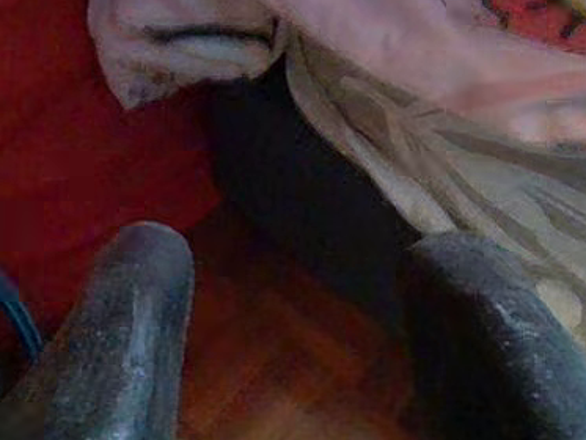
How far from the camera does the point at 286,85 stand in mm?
428

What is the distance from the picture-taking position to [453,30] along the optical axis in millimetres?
265

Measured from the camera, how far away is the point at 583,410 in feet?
0.199

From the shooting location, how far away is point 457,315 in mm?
80

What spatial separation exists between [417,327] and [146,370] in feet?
0.162

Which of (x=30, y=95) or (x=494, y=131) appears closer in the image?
(x=494, y=131)

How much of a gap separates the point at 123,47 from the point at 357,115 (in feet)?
0.507

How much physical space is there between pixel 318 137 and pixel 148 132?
14.2 centimetres

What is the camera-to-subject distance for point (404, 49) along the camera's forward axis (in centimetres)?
27.8

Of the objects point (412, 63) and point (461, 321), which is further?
point (412, 63)

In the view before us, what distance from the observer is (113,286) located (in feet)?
0.249

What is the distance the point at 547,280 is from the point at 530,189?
0.069 m

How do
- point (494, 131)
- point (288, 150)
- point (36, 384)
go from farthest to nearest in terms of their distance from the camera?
point (288, 150) > point (494, 131) > point (36, 384)

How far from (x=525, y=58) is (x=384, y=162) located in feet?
0.497

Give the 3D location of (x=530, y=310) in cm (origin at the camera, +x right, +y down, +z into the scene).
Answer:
(2.7, 1.0, 7.4)

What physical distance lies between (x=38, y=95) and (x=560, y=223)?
1.020ft

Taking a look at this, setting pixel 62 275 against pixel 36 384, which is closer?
pixel 36 384

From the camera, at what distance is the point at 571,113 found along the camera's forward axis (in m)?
0.250

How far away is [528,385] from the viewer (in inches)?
2.54

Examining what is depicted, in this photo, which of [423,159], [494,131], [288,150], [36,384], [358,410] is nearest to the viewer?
[36,384]

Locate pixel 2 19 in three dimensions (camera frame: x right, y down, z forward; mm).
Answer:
(-159, -110, 334)

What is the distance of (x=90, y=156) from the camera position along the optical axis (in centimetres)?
45.1

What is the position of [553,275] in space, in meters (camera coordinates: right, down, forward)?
(0.143, 0.031, 0.359)
